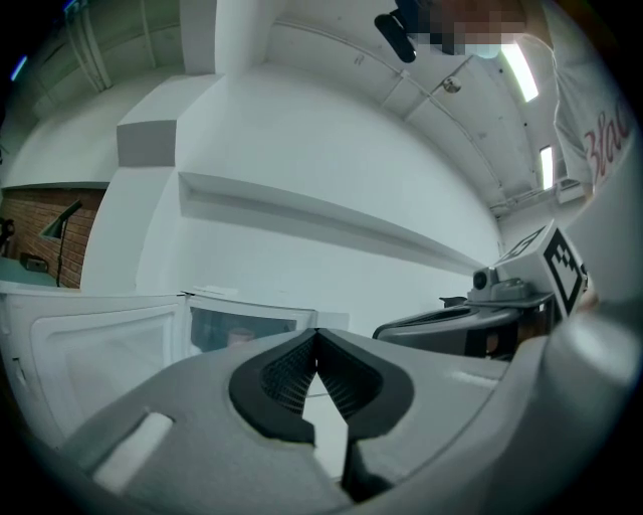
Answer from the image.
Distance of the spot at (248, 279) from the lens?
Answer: ~67.8 cm
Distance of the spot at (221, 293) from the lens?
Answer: ~42.2 cm
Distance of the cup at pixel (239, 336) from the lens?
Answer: ~38.8 cm
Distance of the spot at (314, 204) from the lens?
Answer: ~75.0 cm
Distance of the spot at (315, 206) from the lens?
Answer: ~77.2 cm
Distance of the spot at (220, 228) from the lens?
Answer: ~67.2 cm
